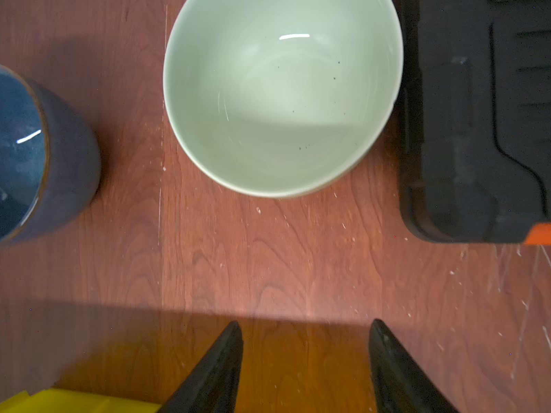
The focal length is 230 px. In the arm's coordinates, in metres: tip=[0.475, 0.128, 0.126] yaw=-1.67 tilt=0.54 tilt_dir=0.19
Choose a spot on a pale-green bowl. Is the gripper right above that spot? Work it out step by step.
Pale-green bowl: pixel (282, 73)
Where the gripper would land: (323, 268)
Error right in the picture: about -0.037 m
Error up in the picture: about 0.166 m
Picture right, in the arm's axes = (cos(yaw), sin(yaw)) = (cos(-1.67), sin(-1.67)) = (-0.099, -0.995)
Picture up, in the arm's axes = (-sin(yaw), cos(yaw)) = (0.995, -0.099)
Move = error right * picture right + error up * picture up = -0.037 * (-0.099, -0.995) + 0.166 * (0.995, -0.099) = (0.169, 0.020) m
New position = tip + move = (0.475, 0.128) + (0.169, 0.020) = (0.644, 0.148) m
Length of the move = sqrt(0.169^2 + 0.020^2) = 0.170 m
Lined up (within 0.02 m)? 0.170 >= 0.02, so no
